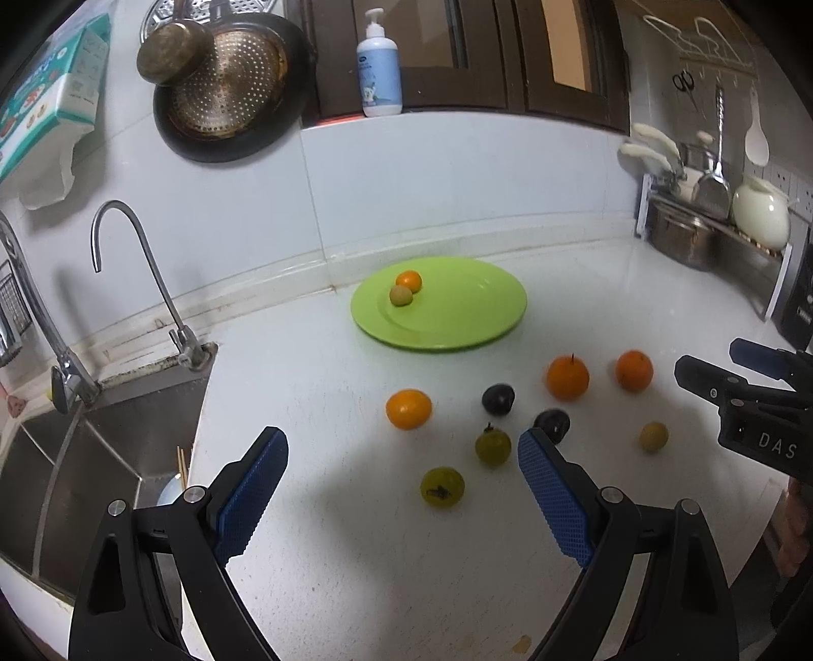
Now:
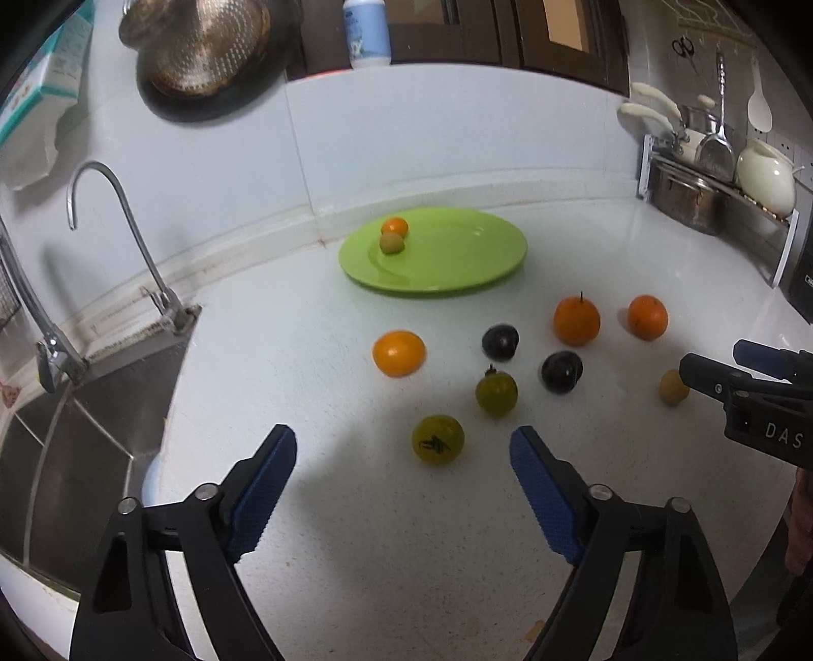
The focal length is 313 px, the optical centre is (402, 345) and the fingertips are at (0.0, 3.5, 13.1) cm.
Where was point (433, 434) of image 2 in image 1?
[438, 484]
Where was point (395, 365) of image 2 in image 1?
[405, 420]
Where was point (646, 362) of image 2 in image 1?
[630, 414]
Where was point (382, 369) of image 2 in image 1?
[393, 422]
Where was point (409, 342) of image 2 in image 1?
[418, 400]
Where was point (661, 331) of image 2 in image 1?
[646, 383]
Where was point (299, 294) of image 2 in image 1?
[313, 341]
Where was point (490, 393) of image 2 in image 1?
[487, 447]
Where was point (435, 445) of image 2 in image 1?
[440, 492]
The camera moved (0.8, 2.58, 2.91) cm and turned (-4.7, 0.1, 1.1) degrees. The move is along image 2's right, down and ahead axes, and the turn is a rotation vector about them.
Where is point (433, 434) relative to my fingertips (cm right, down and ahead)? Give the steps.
Same point in image 1: (438, 484)
Lens distortion: too large to triangulate
Estimated depth ≈ 16.3 cm
Right of the camera ≈ 1.7 cm
Down from the camera ≈ 4.8 cm
From the fingertips = (right, down, depth) - fingertips = (1.7, 4.8, 16.3) - (0.0, 3.5, 13.1) = (1.7, 1.3, 3.2) cm
Is that point where the fingertips would close? no
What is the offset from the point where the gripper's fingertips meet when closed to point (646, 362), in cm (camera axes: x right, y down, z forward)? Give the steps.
Same point in image 1: (630, 414)
Lens distortion: too large to triangulate
Estimated depth ≈ 20.2 cm
Right of the camera ≈ 20.3 cm
Down from the camera ≈ 1.4 cm
From the fingertips = (right, down, depth) - fingertips = (20.3, 1.4, 20.2) - (0.0, 3.5, 13.1) = (20.3, -2.1, 7.1) cm
Is that point where the fingertips would close? no
